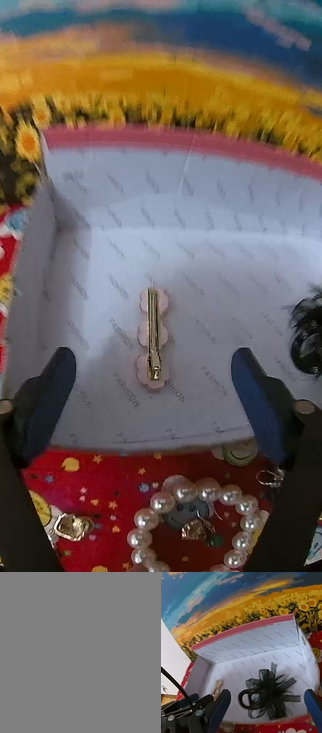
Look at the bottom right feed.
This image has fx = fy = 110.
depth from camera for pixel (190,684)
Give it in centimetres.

26.9 cm

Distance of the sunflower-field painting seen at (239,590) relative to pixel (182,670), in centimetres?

62.2 cm

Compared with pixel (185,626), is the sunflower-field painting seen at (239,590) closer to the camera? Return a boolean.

true

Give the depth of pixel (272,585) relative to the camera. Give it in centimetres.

19.6 cm

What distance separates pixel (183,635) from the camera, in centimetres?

34.8 cm

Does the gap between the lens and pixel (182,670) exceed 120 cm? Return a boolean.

false

